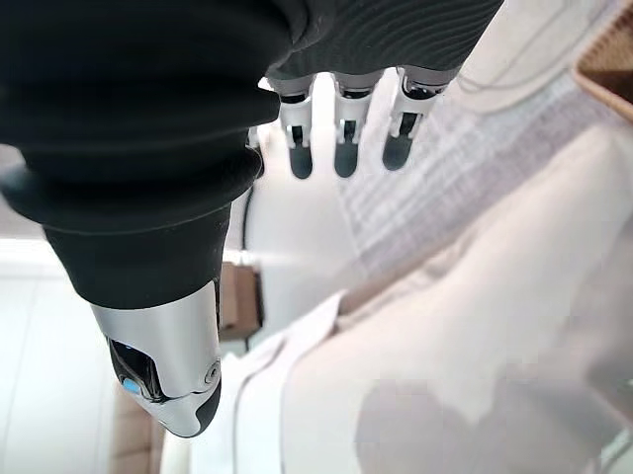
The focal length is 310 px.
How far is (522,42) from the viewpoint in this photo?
0.672 m

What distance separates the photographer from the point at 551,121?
0.617 metres

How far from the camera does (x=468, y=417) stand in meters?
0.315

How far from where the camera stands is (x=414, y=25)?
90mm

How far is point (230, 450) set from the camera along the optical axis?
891mm

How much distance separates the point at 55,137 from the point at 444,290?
0.407m

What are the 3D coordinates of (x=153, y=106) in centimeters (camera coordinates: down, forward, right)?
(-2.3, 4.9, -2.3)

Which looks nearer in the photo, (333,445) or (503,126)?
(333,445)

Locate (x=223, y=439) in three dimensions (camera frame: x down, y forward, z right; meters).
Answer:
(0.578, 0.948, -0.246)

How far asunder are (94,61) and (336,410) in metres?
0.532

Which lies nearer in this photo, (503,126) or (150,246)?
(150,246)

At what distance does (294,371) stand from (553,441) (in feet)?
1.563

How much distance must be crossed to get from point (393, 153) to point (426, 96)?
0.032 meters

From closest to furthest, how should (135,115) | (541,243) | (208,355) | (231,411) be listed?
(135,115) < (208,355) < (541,243) < (231,411)

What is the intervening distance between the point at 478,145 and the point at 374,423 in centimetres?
67.8

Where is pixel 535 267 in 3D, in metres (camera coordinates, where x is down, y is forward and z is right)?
(0.018, 0.339, 0.251)

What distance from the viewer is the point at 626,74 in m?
0.404

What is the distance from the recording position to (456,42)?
10.2 centimetres

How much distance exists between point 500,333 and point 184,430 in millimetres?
339

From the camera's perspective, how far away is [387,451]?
372 mm

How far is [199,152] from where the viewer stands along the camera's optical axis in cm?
5.7

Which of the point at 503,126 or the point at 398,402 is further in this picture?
the point at 503,126

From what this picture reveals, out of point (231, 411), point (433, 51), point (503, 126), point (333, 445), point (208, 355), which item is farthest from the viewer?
point (231, 411)
